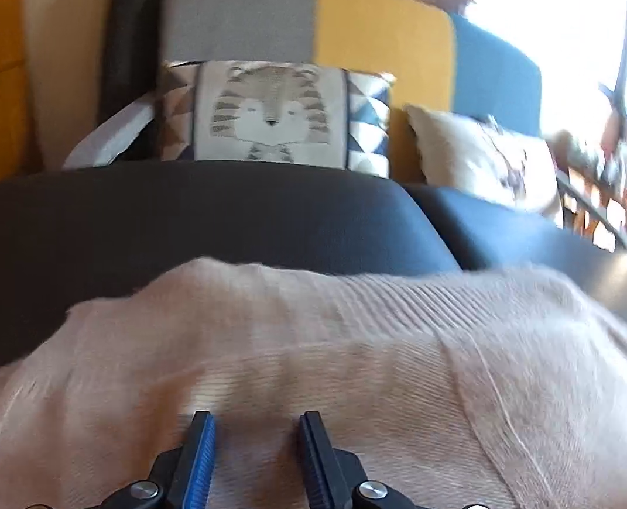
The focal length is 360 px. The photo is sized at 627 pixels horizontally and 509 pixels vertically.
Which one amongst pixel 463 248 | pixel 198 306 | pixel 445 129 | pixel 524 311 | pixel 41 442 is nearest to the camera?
pixel 41 442

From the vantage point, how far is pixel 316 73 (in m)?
0.736

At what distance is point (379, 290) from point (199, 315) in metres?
0.084

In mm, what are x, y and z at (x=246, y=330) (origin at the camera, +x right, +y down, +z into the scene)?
(-27, 30, 140)

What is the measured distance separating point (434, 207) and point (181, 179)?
256 mm

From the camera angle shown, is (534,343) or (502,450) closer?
(502,450)

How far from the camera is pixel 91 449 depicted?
3.69 inches

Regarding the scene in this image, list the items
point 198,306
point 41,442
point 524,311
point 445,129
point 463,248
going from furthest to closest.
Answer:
1. point 445,129
2. point 463,248
3. point 524,311
4. point 198,306
5. point 41,442

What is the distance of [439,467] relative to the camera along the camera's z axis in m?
0.104

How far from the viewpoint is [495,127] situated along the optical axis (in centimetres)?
82.4

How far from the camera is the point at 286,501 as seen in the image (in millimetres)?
88

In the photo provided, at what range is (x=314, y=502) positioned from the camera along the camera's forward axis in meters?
0.074

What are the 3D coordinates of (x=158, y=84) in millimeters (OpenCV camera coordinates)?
(-361, -448, 780)

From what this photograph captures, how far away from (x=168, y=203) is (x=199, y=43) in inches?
26.57

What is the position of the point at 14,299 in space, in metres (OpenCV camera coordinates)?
(-0.199, 0.021, 0.181)

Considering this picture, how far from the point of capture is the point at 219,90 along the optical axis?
2.307 ft

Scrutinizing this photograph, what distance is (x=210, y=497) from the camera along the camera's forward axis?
8.5 centimetres

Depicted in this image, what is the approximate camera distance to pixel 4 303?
0.580 ft

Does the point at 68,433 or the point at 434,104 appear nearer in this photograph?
the point at 68,433

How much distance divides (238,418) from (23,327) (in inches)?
6.35

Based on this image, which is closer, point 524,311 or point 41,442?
point 41,442

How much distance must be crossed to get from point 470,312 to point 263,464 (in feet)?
0.400

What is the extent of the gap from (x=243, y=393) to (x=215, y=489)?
3.6cm
